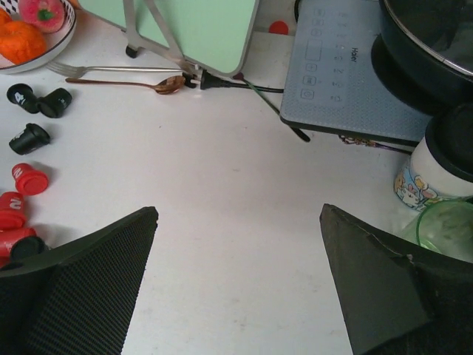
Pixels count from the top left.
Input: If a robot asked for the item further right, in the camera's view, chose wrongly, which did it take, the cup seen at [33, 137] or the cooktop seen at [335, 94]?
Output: the cup
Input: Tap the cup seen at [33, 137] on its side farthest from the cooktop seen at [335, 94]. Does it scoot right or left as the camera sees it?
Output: right
